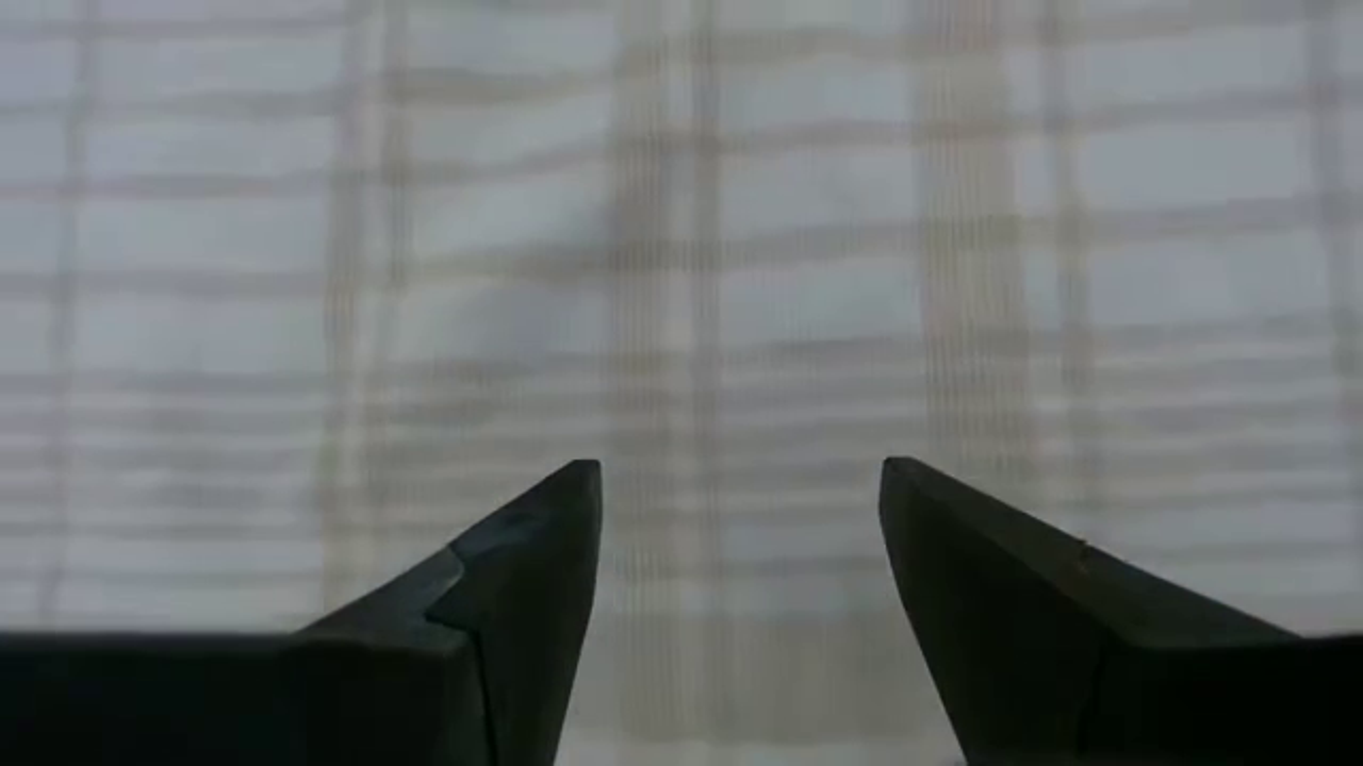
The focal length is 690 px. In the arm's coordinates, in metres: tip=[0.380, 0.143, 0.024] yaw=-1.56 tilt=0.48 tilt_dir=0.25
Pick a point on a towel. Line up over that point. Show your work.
Towel: pixel (703, 256)
Spot straight below the gripper: (754, 492)
Offset right in the image ≈ -0.009 m
Offset up in the image ≈ 0.048 m
Image right, in the arm's axes = (cos(yaw), sin(yaw)) = (cos(-1.56), sin(-1.56)) = (0.011, -1.000)
Image up, in the arm's axes = (-sin(yaw), cos(yaw)) = (1.000, 0.011)
Move = offset right * image right + offset up * image up = -0.009 * (0.011, -1.000) + 0.048 * (1.000, 0.011) = (0.048, 0.010) m
Goal = tip + move = (0.380, 0.143) + (0.048, 0.010) = (0.428, 0.153) m
Distance to move = sqrt(0.048^2 + 0.010^2) = 0.049 m
Already lined up (within 0.02 m)? 0.049 >= 0.02, so no
